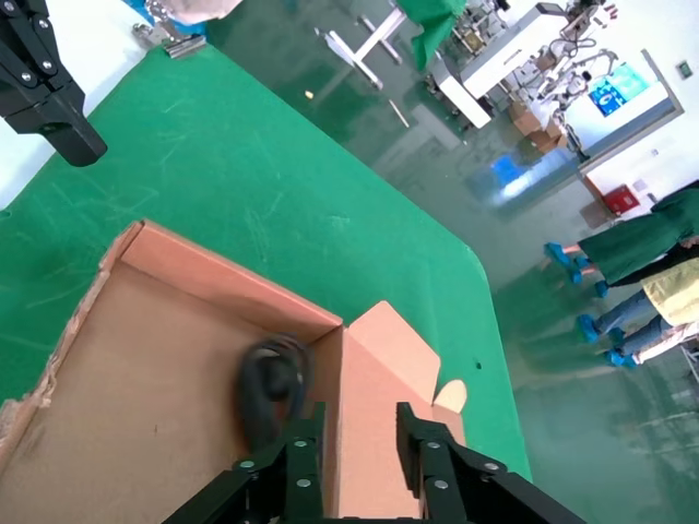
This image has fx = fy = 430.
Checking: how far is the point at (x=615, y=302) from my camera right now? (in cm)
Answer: 387.2 centimetres
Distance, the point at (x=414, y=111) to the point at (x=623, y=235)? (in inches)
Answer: 73.9 inches
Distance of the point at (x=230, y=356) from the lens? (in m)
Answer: 0.331 metres
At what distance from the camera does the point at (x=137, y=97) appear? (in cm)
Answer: 41.4 centimetres
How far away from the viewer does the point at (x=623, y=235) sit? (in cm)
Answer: 328.6 centimetres
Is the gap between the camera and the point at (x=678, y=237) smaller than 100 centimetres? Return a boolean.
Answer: False
